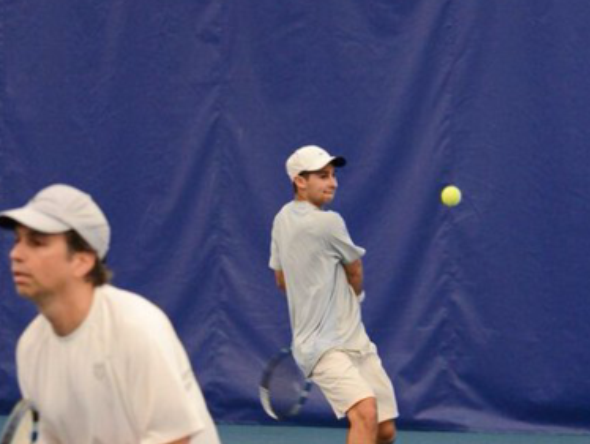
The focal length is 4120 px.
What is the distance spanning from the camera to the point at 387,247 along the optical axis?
24.5 metres

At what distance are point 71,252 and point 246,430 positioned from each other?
15881 mm

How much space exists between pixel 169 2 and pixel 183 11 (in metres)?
0.13

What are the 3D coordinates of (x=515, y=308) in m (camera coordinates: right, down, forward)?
(1.30, 0.51, 24.33)

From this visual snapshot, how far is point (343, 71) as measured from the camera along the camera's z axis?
81.0 ft

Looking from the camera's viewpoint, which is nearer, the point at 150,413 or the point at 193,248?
the point at 150,413

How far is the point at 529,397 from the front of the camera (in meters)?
24.4

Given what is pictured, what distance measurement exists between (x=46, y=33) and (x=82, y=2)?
320mm

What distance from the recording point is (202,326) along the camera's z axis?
25.4 m

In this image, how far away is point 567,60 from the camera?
2394cm

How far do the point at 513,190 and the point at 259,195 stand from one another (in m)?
1.68

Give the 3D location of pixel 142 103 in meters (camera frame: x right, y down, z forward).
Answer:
(-0.94, -0.73, 25.57)

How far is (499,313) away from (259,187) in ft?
5.65

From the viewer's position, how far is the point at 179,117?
25418mm

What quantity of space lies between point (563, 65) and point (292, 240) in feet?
22.1

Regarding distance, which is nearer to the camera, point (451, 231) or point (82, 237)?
point (82, 237)

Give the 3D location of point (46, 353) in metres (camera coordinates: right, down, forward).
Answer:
(-0.55, 0.29, 9.20)

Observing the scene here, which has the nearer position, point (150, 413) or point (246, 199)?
point (150, 413)

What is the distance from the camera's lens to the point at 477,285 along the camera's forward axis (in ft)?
80.0

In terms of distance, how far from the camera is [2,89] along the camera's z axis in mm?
26149

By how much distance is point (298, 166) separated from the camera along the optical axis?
57.2 ft
